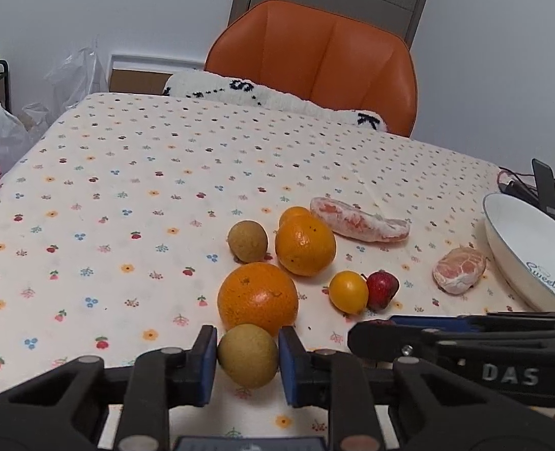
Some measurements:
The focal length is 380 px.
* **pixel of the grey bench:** not in the image
* **lens-to-spot at pixel <236, 235> distance:** 24.0cm
* **the brown fruit at <246, 362> camera depth:** 13.9cm
* **viewer distance to the spot at pixel <502, 286>:** 30.7cm
